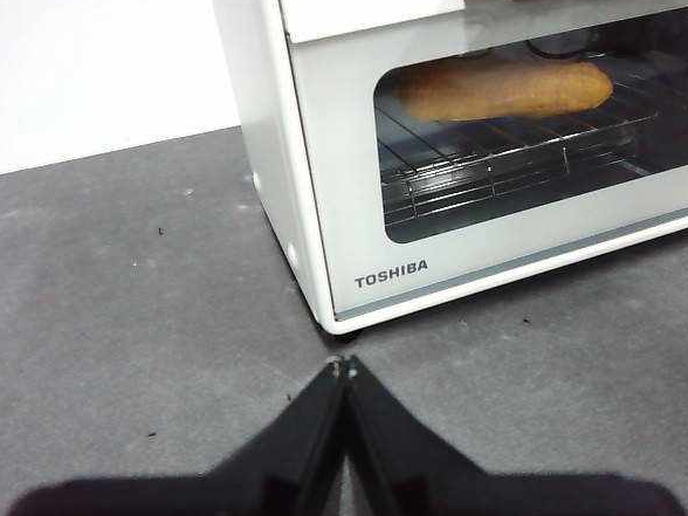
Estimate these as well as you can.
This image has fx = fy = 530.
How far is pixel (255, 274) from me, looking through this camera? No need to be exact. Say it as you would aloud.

forty centimetres

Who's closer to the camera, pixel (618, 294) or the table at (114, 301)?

pixel (618, 294)

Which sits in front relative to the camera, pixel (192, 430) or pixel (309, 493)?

pixel (309, 493)

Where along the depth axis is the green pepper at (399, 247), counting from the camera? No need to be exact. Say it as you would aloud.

not in this picture

